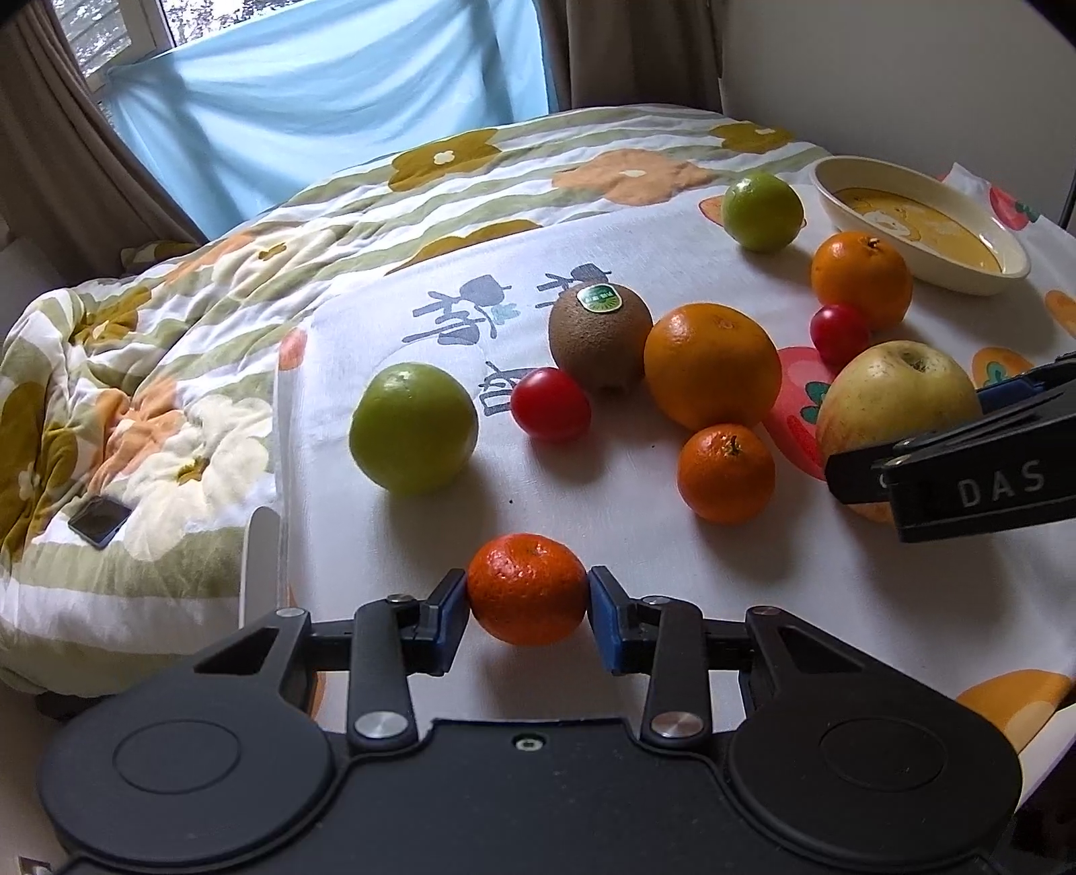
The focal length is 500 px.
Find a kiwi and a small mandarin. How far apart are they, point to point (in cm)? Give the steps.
Kiwi: pixel (600, 340), depth: about 20.9 cm
Small mandarin: pixel (528, 589), depth: about 13.3 cm
Gap in the image plane: about 9.2 cm
Depth gap = 20.9 - 13.3 = 7.6 cm
Distance = sqrt(gap in the image plane^2 + depth gap^2) = sqrt(9.2^2 + 7.6^2) = 11.9 cm
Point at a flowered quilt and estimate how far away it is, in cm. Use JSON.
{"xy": [135, 376], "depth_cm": 70.7}
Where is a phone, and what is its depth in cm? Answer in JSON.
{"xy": [99, 520], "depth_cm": 51.4}
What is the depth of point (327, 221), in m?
0.910
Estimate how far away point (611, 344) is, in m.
0.208
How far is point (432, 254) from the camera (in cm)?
72.0
